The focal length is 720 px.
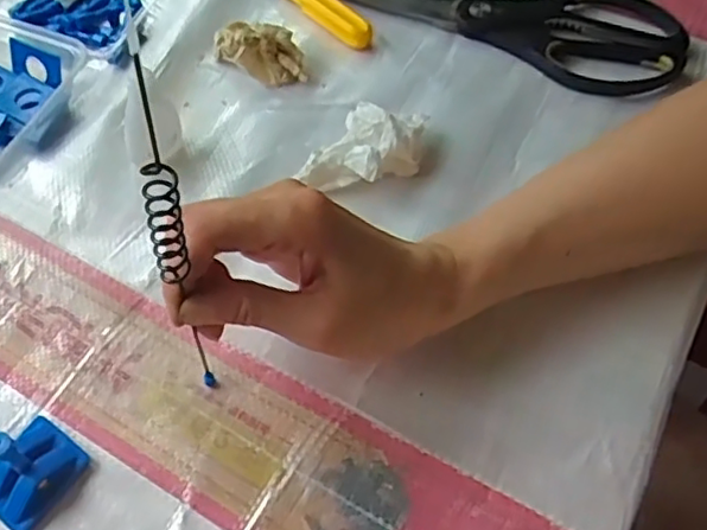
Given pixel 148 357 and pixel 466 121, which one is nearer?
pixel 148 357

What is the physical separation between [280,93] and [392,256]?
18.3cm

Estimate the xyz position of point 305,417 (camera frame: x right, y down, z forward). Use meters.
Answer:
(-0.023, 0.070, 0.336)

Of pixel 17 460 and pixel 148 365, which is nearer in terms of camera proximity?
pixel 17 460

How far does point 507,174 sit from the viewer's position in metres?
0.425

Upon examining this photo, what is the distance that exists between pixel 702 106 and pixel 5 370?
36.5 centimetres

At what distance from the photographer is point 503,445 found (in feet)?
1.109

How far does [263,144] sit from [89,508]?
0.224 metres

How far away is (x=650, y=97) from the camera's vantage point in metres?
0.454

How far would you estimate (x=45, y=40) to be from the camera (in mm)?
420

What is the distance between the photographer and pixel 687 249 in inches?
14.69

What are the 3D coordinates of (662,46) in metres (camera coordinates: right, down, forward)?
(0.183, -0.132, 0.467)

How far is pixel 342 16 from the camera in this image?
46.5 centimetres

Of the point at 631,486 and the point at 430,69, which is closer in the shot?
the point at 631,486

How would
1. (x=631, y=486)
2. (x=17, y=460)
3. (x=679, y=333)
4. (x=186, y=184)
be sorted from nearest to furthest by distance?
(x=17, y=460)
(x=631, y=486)
(x=679, y=333)
(x=186, y=184)

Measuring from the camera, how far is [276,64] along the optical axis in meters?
0.444

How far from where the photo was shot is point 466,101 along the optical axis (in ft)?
1.458

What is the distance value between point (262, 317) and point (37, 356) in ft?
0.437

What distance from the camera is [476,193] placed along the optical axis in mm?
421

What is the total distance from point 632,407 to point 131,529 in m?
0.229

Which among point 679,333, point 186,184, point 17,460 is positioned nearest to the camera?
point 17,460

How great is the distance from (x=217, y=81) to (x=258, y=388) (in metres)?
0.211

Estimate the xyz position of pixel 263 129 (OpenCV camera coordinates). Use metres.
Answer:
(-0.055, -0.082, 0.434)
